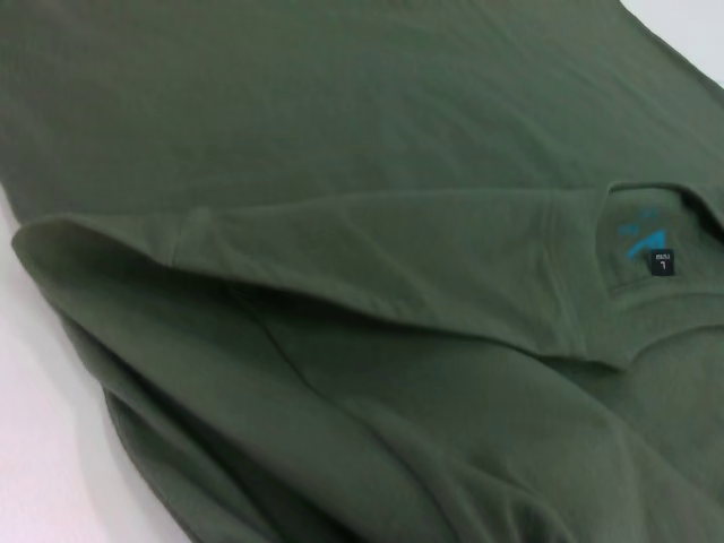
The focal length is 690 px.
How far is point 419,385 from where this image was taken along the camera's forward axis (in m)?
0.252

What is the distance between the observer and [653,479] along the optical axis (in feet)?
0.856

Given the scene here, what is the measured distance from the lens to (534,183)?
0.360 metres

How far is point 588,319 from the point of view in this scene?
30.7 centimetres

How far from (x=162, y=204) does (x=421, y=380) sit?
0.391ft

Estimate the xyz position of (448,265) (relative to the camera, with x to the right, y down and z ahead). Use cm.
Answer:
(4.1, -0.4, 29.8)

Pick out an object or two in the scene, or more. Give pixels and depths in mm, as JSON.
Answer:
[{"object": "shirt", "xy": [341, 113], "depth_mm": 344}]

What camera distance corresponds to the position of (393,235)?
0.296 meters

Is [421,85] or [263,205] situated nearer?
[263,205]

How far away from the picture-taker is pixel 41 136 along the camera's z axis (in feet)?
0.878

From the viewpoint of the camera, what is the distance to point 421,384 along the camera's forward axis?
0.252m

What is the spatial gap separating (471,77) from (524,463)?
0.250m

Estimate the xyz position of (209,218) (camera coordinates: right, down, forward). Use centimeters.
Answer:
(-5.5, -2.2, 26.3)

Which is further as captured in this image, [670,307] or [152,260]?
[670,307]

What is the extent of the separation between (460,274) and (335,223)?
0.059 meters

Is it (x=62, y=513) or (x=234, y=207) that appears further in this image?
(x=234, y=207)

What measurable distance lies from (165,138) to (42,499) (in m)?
0.156

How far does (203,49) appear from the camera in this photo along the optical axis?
13.35 inches
